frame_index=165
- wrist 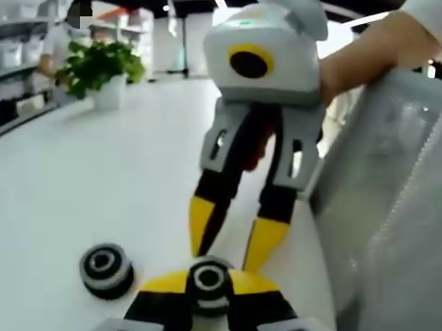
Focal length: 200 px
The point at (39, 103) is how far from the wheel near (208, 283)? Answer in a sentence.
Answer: I'd say 105.8 inches.
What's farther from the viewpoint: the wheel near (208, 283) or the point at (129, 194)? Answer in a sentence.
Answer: That would be the point at (129, 194).
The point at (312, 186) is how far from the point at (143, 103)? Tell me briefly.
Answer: Looks like 30.2 inches.
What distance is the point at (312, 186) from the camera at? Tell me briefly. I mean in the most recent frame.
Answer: Maybe 4.9 inches.
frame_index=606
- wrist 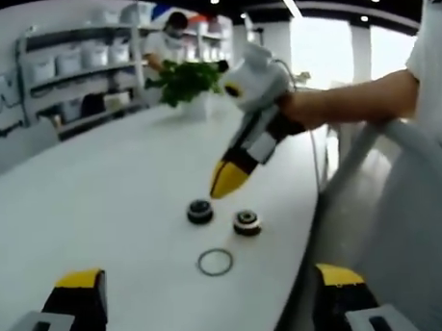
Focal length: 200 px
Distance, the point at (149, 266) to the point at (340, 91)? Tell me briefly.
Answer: roughly 14.2 inches
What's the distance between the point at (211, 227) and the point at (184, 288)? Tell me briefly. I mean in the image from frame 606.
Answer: 4.4 inches or so.
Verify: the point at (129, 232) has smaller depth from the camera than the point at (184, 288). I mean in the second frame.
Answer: no
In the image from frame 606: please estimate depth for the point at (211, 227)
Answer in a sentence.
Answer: That's 11.9 inches.
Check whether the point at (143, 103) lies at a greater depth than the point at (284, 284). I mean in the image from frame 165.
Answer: yes
